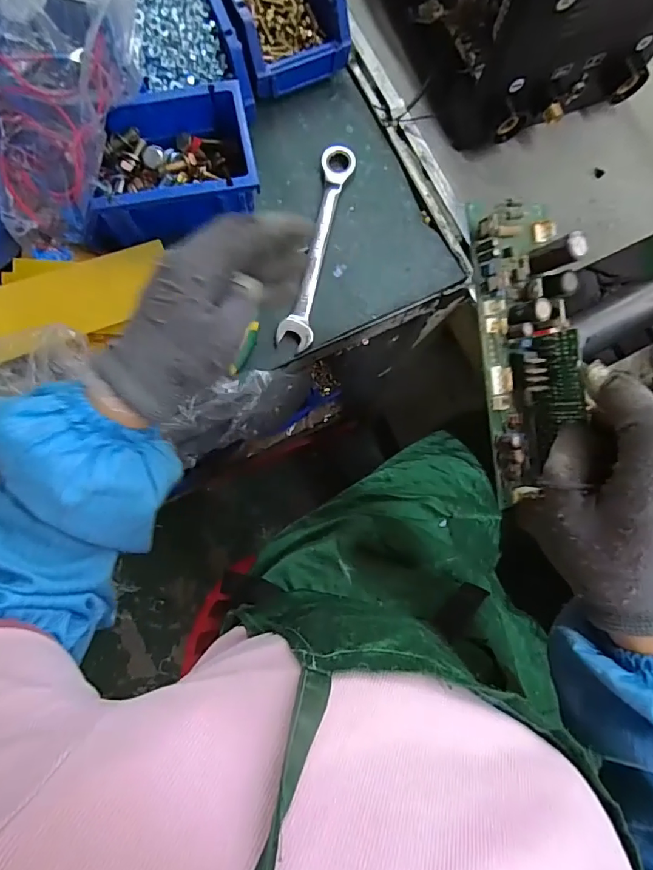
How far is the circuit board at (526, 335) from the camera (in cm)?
27.9
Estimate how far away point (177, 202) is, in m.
0.391
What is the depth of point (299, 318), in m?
0.451
